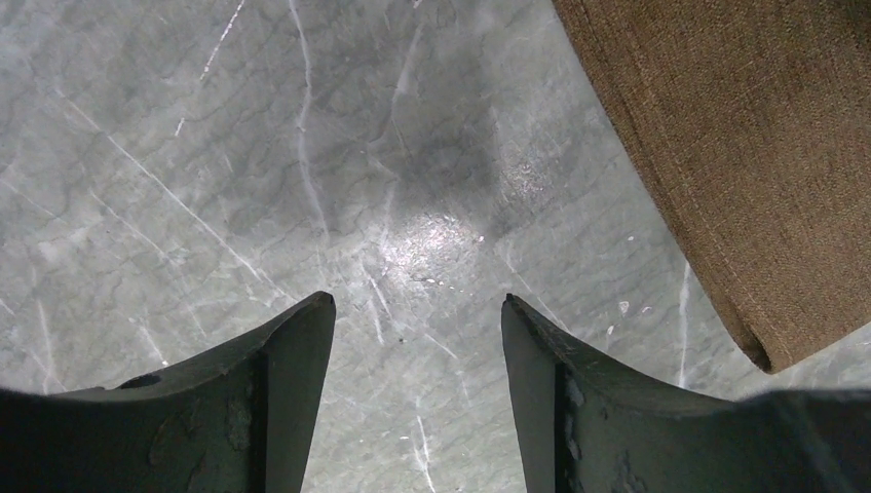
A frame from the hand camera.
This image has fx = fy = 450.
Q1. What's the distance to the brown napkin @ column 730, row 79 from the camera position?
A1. 0.143 metres

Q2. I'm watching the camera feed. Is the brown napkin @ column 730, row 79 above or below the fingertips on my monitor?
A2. Above

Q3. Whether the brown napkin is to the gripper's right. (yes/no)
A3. Yes

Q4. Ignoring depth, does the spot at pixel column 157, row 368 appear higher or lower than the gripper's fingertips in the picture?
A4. Lower

